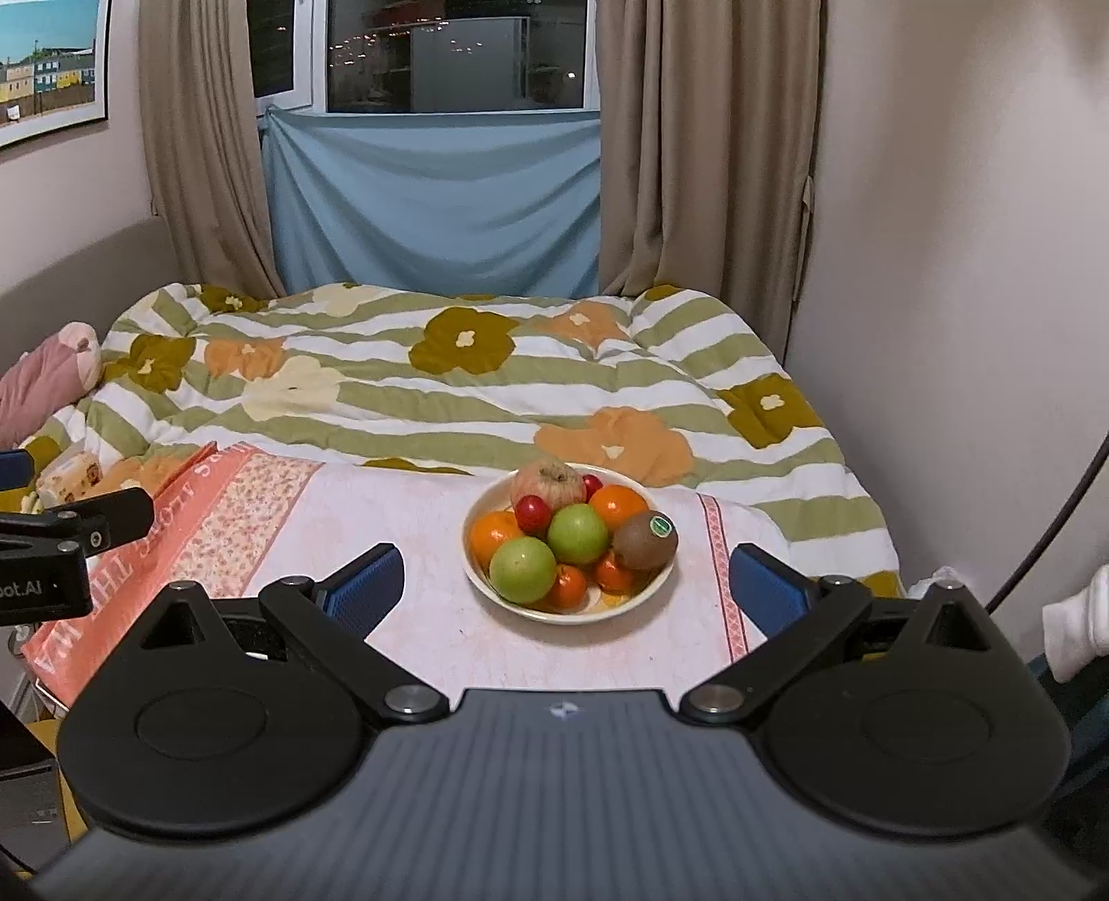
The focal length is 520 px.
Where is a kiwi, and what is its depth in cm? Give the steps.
Position in the image: (644, 543)
Endpoints: (614, 552), (676, 531)
Size in the image = sqrt((676 - 614)^2 + (552 - 531)^2) = 65 px
Real size ≈ 5.5 cm
Distance from the camera = focal length * real size / size in the image = 520 * 5.5 / 65 = 44.0 cm
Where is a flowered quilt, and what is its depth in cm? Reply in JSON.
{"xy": [660, 389], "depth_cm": 101.7}
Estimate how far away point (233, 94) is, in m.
1.099
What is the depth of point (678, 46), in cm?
101.6
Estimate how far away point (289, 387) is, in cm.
103.8
